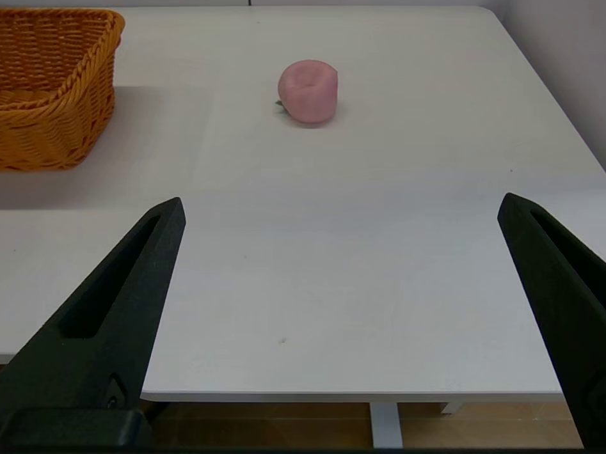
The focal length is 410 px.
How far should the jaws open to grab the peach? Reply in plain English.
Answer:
About 59 mm, judging by the image.
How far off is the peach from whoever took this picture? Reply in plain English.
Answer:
Approximately 415 mm.
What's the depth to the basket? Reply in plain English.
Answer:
457 mm or so.
